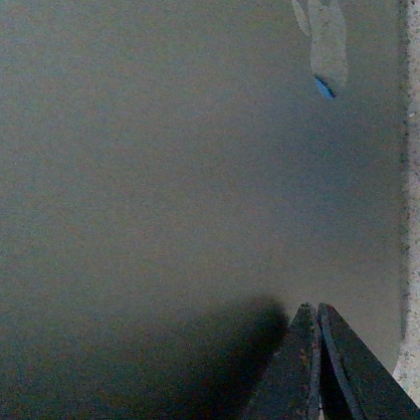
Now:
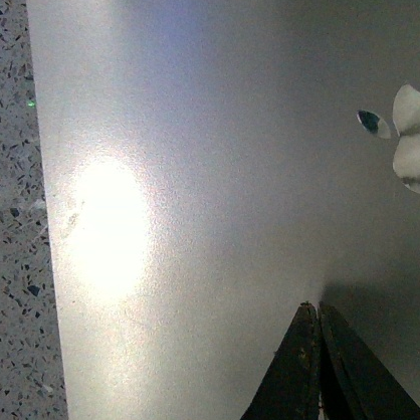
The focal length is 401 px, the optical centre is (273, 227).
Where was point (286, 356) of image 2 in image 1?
on the gripper
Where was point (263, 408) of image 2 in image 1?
on the gripper
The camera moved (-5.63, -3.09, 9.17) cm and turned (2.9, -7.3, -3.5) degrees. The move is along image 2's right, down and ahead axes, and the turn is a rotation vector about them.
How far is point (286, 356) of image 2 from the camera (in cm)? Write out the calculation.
Same point in image 1: it moves with the camera, so can't triangulate
Estimated depth ≈ 7.7 cm
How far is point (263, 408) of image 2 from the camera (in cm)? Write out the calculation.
Same point in image 1: it moves with the camera, so can't triangulate
Estimated depth ≈ 6.5 cm
